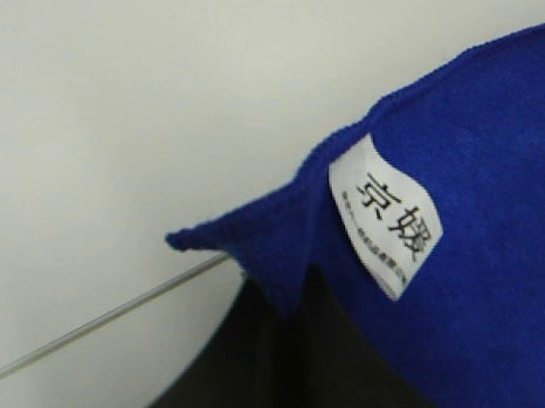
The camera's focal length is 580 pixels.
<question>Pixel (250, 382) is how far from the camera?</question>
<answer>0.078 meters.</answer>
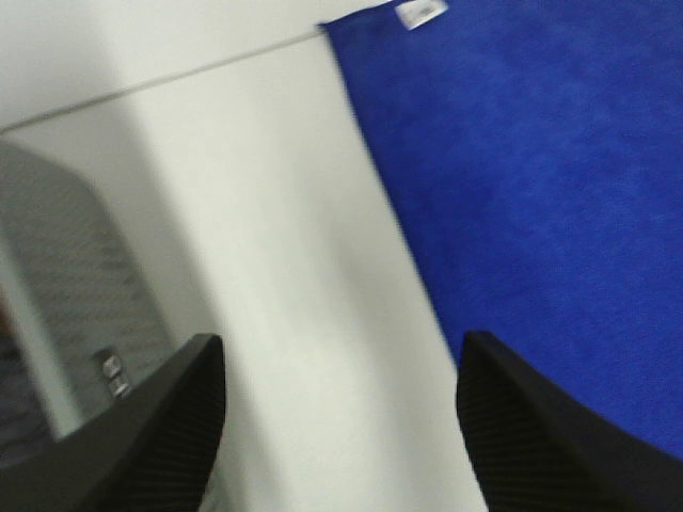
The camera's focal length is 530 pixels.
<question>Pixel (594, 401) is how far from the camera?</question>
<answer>0.338 meters.</answer>
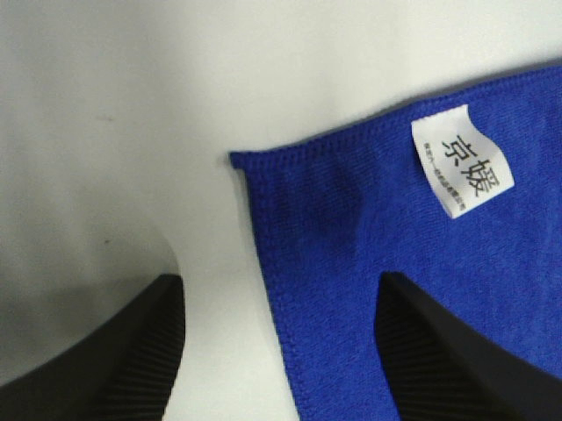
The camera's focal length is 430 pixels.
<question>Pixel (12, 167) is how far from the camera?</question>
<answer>0.101 meters.</answer>
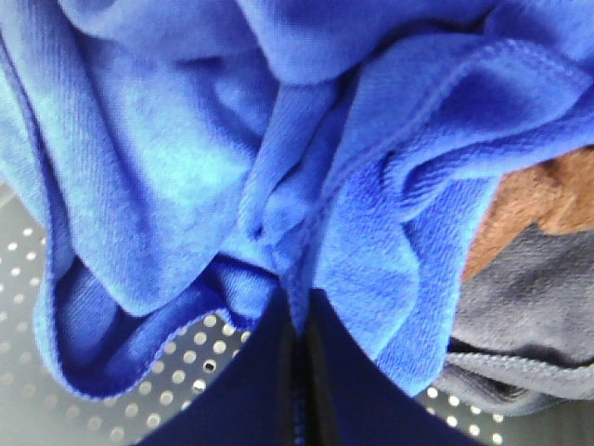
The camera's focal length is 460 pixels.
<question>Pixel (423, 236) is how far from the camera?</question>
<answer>0.150 meters.</answer>
